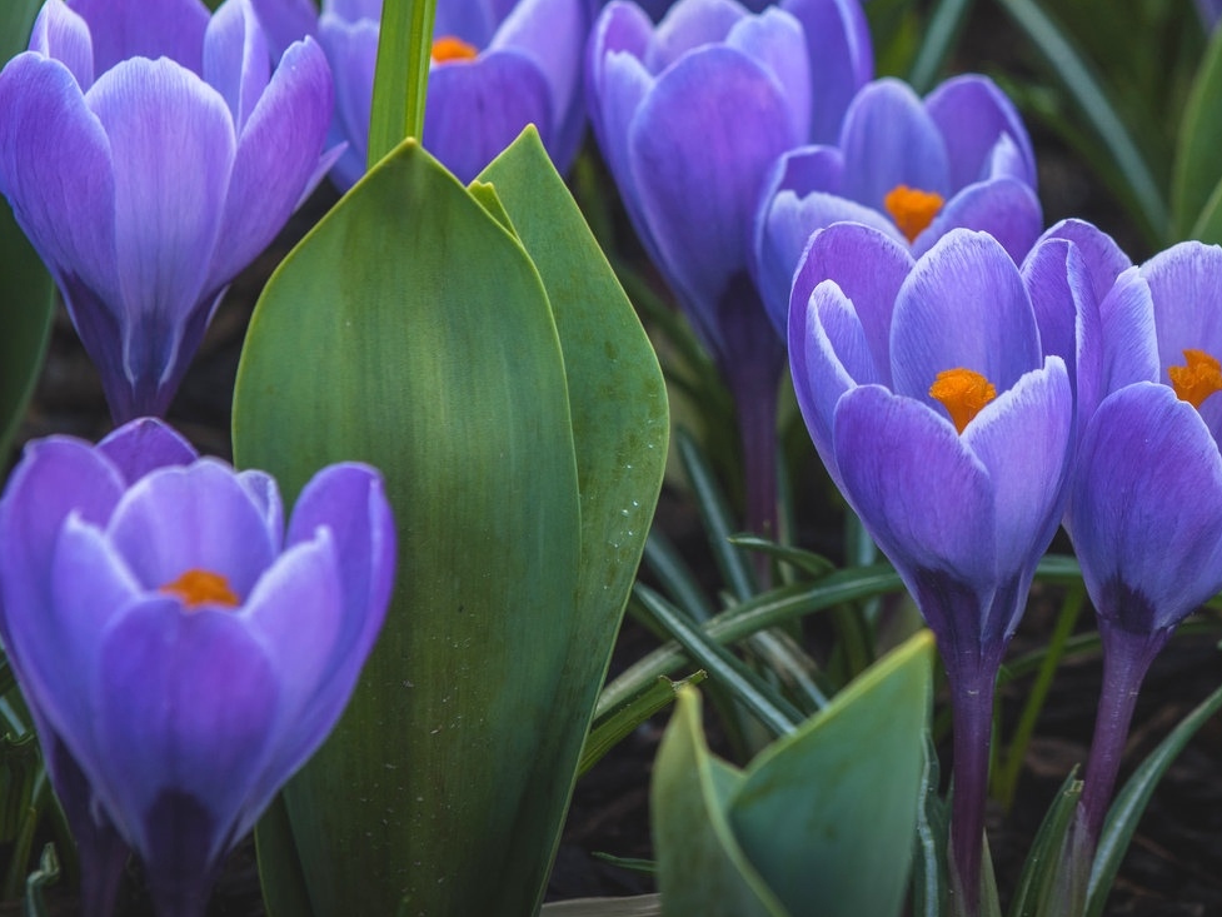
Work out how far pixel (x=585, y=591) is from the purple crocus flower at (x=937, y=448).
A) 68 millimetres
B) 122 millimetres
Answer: A)
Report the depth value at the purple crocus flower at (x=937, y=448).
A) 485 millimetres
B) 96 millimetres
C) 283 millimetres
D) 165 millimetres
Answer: A)
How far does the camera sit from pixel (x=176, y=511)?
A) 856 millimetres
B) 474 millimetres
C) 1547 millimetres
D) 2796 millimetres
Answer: B)
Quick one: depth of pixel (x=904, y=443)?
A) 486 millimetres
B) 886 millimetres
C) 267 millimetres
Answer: A)
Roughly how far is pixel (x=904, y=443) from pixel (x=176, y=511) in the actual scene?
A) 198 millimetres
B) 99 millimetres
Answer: B)
